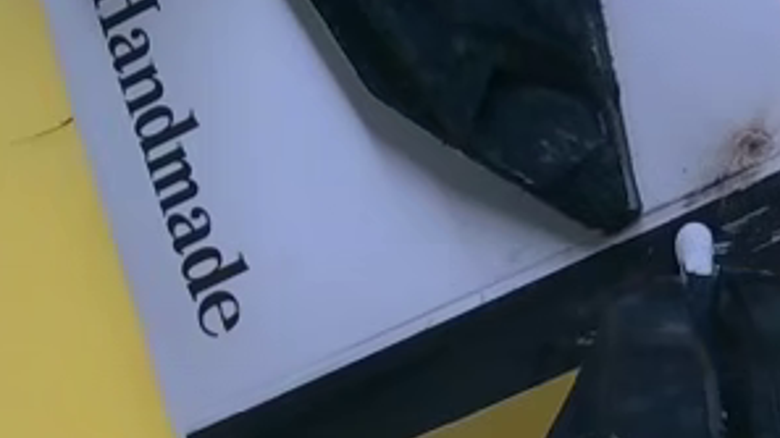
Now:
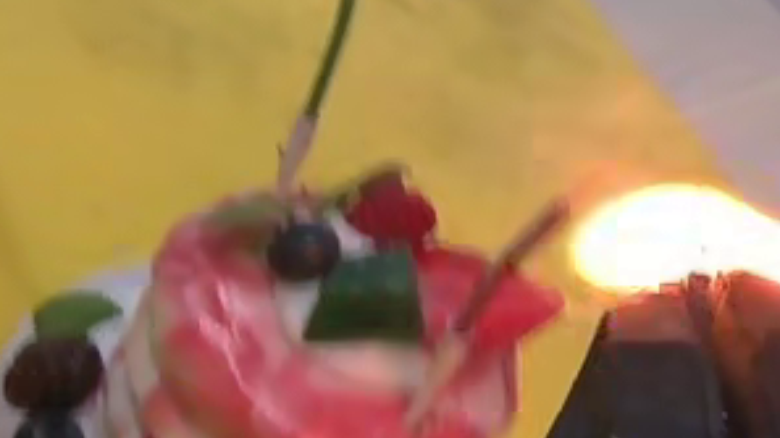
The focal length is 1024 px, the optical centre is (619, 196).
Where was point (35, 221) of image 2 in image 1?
out of view
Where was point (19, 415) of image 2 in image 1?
hidden
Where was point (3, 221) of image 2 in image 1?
out of view
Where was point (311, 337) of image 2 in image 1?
out of view
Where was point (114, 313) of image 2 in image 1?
out of view
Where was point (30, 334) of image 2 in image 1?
out of view
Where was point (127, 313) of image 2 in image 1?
out of view
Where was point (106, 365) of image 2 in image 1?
out of view
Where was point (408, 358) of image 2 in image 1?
out of view
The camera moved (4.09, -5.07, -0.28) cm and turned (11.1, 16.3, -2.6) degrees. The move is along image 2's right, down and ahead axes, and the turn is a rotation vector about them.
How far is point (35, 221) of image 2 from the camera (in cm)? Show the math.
Match in image 1: out of view, so can't triangulate
Depth by eye ≈ 28.2 cm
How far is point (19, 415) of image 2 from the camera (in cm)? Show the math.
Match in image 1: hidden, so can't triangulate
Depth by eye ≈ 22.6 cm
